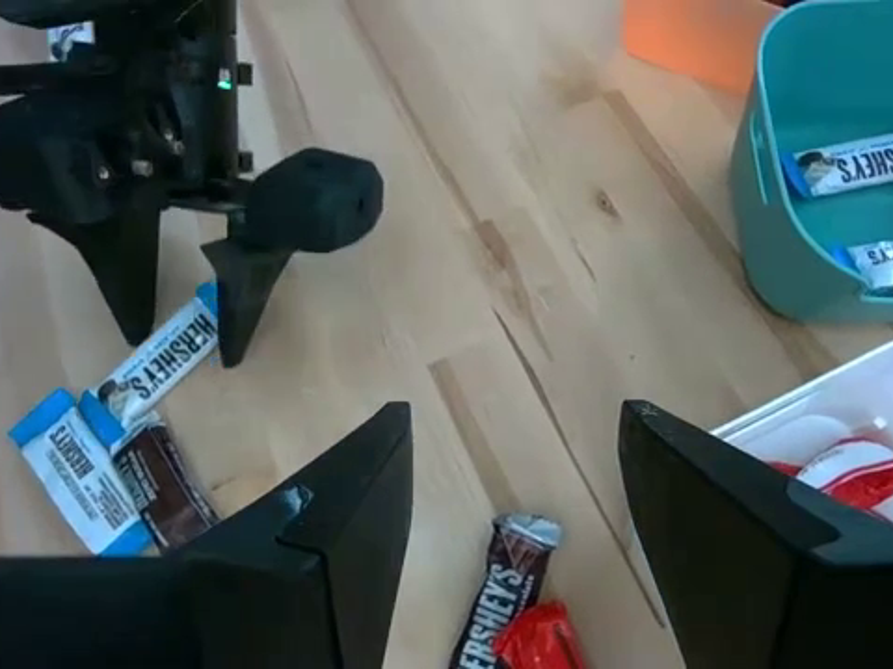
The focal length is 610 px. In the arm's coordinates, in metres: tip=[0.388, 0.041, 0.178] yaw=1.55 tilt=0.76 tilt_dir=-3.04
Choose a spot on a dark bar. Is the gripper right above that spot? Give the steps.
Dark bar: pixel (506, 575)
Where the gripper would land: (544, 523)
Offset right in the picture ≈ -0.017 m
Offset up in the picture ≈ -0.022 m
Picture right, in the arm's axes = (cos(yaw), sin(yaw)) = (cos(1.55), sin(1.55)) = (0.021, 1.000)
Picture up, in the arm's axes = (-sin(yaw), cos(yaw)) = (-1.000, 0.021)
Move = offset right * picture right + offset up * picture up = -0.017 * (0.021, 1.000) + (-0.022) * (-1.000, 0.021) = (0.022, -0.017) m
Target = tip + move = (0.388, 0.041) + (0.022, -0.017) = (0.410, 0.024) m
Distance to move = sqrt(0.022^2 + (-0.017)^2) = 0.028 m
Lined up (within 0.02 m)? 0.028 >= 0.02, so no
